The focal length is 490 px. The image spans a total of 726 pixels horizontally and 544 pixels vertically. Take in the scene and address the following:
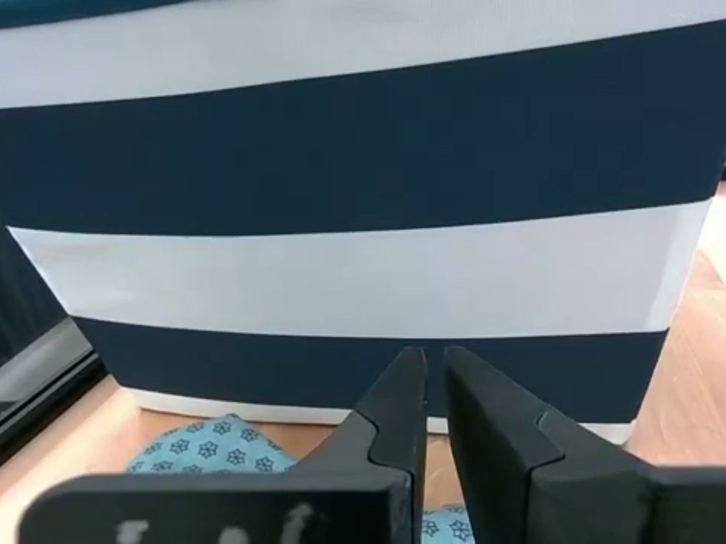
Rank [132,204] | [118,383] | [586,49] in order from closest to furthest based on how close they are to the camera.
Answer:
[586,49] < [132,204] < [118,383]

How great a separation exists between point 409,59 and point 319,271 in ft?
0.354

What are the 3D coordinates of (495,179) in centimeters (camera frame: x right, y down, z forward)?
(5.3, -3.7, 19.3)

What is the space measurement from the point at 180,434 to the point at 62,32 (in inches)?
7.46

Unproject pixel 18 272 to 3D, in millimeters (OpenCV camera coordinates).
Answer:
(-1270, 3, 1849)

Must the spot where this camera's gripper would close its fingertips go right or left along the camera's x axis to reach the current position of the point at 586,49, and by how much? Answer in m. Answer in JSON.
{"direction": "right", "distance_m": 0.061}

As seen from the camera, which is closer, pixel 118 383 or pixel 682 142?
pixel 682 142

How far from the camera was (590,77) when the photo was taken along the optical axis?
0.168m

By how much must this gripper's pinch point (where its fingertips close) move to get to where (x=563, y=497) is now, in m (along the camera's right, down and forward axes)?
(0.006, 0.003, -0.059)

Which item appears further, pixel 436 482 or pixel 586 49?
pixel 436 482

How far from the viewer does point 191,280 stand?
0.268 meters

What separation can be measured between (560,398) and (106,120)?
0.260m

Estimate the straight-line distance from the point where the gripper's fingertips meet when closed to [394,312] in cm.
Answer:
13.7

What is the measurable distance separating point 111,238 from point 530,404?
253 mm

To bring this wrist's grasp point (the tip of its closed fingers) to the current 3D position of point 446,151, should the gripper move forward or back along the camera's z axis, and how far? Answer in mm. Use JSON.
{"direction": "forward", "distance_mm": 81}

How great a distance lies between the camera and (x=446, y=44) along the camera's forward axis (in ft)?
0.546

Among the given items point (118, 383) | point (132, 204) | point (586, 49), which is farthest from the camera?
point (118, 383)

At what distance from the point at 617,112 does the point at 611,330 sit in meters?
0.106

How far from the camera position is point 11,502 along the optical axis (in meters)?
0.309

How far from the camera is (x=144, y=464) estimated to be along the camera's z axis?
24.6 centimetres

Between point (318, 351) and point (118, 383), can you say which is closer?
point (318, 351)

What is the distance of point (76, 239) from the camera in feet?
0.911

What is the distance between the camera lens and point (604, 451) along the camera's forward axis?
0.060 meters

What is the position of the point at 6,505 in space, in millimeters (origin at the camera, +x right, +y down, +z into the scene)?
(-220, 144, 307)

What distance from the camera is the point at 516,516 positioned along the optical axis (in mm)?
63

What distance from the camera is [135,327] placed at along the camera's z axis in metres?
0.313

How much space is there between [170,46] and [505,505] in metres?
0.190
